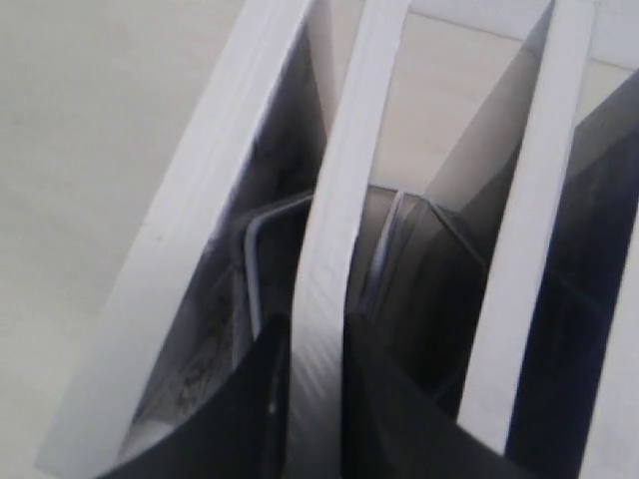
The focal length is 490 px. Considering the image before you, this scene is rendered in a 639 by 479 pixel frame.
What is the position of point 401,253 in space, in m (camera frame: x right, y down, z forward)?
(0.056, 0.023, 0.326)

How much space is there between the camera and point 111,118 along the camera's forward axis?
0.385 m

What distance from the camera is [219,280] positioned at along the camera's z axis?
140 mm

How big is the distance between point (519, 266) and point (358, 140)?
0.156 ft

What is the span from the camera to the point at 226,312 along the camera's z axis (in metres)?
0.155

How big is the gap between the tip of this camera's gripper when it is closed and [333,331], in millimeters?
17

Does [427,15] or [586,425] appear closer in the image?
[586,425]

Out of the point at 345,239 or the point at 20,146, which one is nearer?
the point at 345,239

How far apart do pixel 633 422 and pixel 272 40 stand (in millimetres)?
121

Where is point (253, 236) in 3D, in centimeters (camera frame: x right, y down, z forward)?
(-1.9, 0.5, 14.6)

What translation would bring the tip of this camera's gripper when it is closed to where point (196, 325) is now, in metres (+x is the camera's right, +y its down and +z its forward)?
(-0.032, -0.003, 0.013)

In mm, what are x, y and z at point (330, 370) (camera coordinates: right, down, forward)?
(3, 31, 102)

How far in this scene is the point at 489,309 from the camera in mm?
106

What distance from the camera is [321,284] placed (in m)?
0.110

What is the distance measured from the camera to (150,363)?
114 millimetres

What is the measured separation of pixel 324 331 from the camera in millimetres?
105

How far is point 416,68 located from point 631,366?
0.304m

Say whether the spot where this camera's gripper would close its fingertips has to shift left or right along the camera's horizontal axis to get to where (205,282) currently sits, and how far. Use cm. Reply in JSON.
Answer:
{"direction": "left", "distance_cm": 2.9}

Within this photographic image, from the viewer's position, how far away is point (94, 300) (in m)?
0.337

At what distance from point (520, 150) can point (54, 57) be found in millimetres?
413

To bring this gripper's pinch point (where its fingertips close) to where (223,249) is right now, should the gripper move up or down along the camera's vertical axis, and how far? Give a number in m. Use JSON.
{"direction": "up", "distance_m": 0.023}

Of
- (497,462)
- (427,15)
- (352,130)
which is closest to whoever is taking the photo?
(497,462)

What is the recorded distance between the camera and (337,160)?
12.0cm

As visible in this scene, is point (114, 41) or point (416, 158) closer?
point (416, 158)

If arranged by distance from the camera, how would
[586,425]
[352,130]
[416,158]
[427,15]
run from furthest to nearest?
[427,15] > [416,158] > [352,130] > [586,425]

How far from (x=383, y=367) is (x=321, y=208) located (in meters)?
0.041
